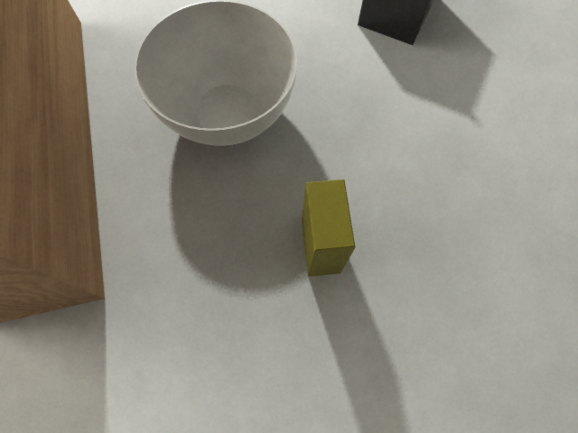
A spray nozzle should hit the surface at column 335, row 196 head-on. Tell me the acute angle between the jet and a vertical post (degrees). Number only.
0
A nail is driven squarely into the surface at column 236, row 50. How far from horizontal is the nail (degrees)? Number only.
34
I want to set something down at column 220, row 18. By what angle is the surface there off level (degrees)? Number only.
80
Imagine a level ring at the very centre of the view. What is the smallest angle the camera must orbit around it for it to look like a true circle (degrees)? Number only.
21
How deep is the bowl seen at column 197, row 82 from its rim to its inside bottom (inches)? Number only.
2
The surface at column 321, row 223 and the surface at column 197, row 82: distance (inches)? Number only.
7
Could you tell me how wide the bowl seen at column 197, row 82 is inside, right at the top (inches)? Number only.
4
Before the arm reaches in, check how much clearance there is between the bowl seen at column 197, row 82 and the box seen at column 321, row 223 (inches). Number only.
2
